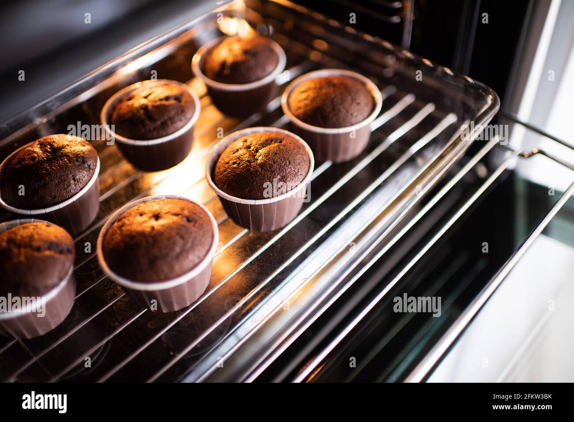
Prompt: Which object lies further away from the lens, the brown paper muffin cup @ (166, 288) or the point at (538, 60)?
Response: My answer is the point at (538, 60).

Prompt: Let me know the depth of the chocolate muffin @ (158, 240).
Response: 43.5cm or so.

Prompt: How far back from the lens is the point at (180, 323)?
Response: Around 46.0cm.

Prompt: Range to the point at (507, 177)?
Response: The depth is 55.3cm.

